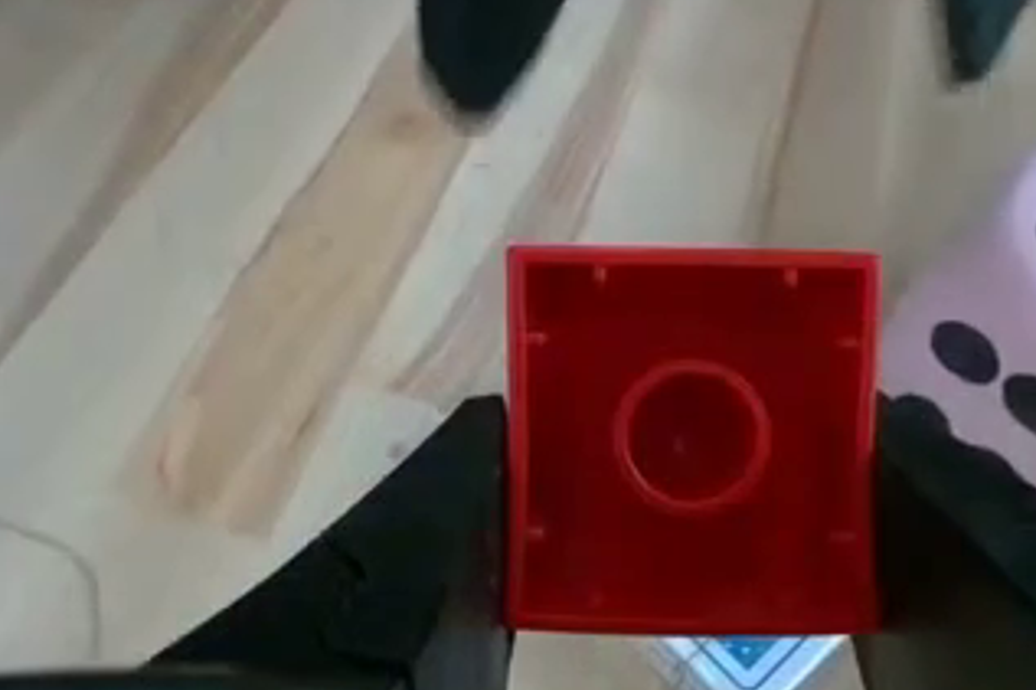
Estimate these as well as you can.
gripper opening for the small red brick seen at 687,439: 3.2 cm.
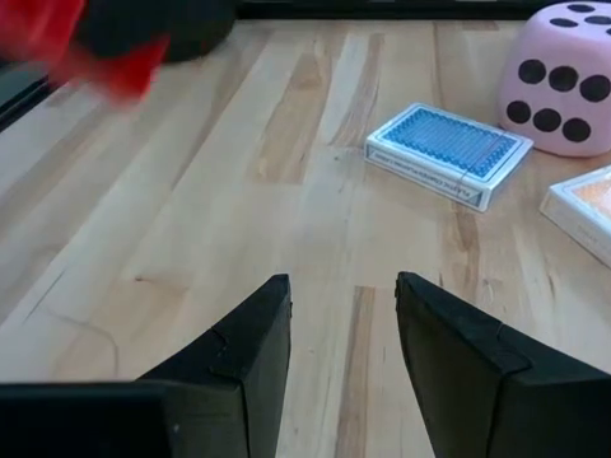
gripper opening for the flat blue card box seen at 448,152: 9.1 cm.
